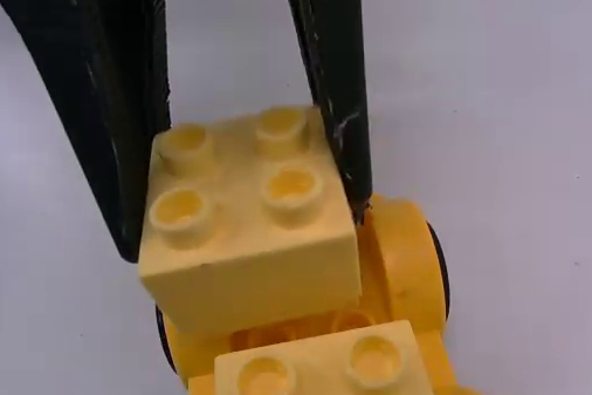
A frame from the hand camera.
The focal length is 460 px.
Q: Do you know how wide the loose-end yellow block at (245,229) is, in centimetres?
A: 3.1
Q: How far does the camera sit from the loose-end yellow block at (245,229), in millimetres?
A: 68
